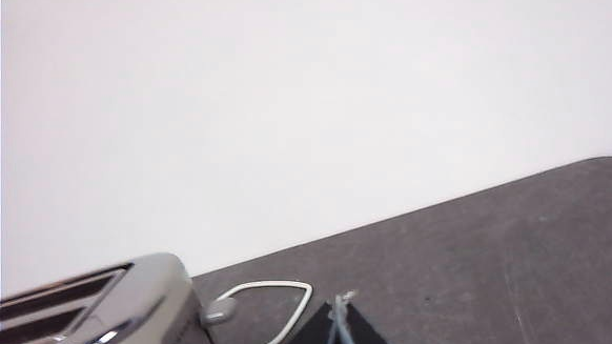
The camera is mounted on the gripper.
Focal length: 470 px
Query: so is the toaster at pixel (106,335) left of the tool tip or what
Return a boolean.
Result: true
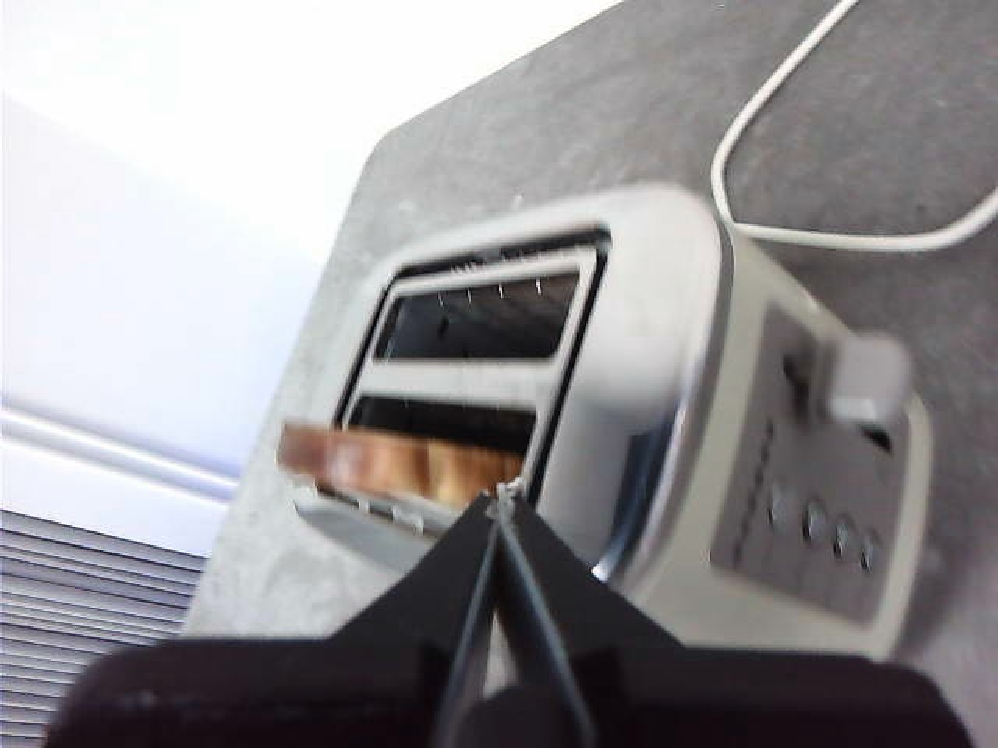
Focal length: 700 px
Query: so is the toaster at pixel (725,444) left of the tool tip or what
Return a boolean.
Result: false
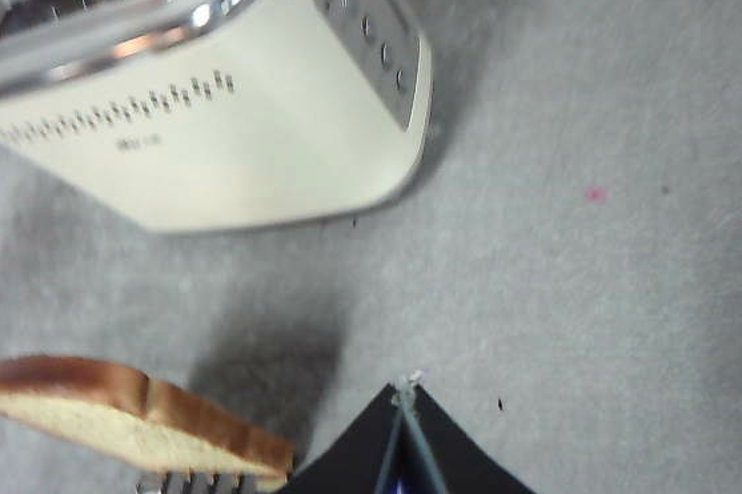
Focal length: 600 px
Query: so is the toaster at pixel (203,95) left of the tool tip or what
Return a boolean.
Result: true
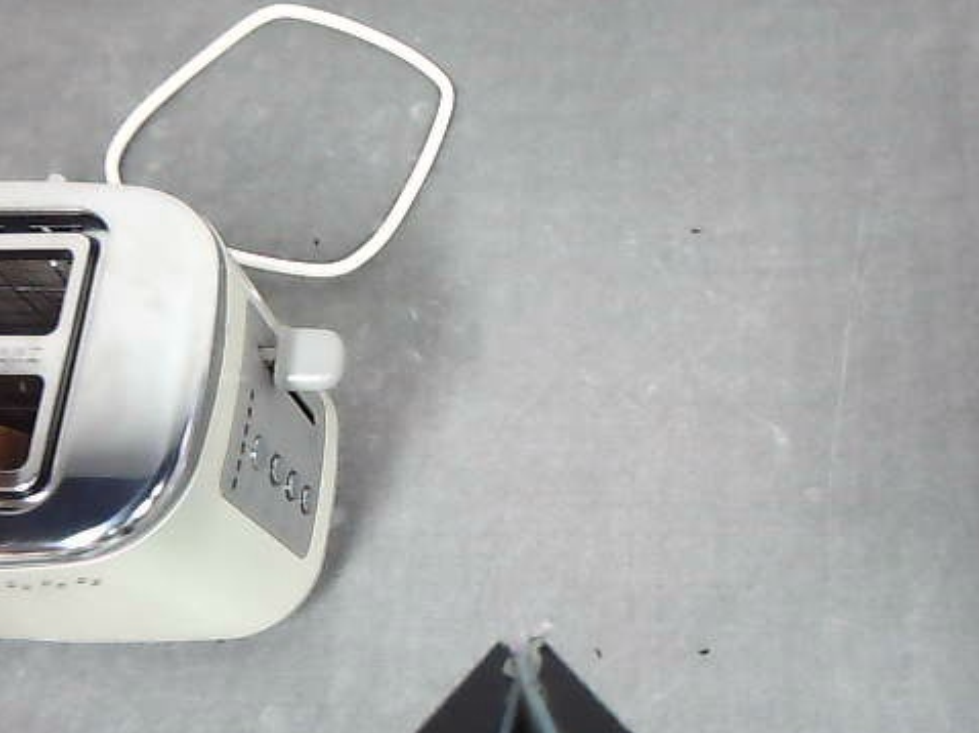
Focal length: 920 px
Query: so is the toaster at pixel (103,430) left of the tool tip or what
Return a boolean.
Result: true
